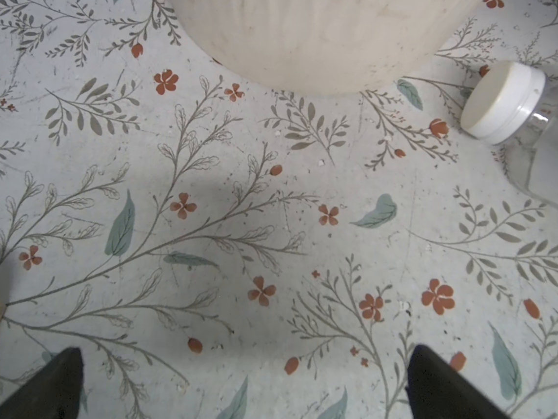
Input: Taking depth into account, what's the distance between pixel 391,19 and pixel 241,196?
Output: 111 mm.
Input: what's the real distance pixel 172,287 to pixel 143,167
Output: 67 mm.
Input: Of pixel 241,196 and pixel 391,19, which one is farther from the camera?
Output: Pixel 241,196.
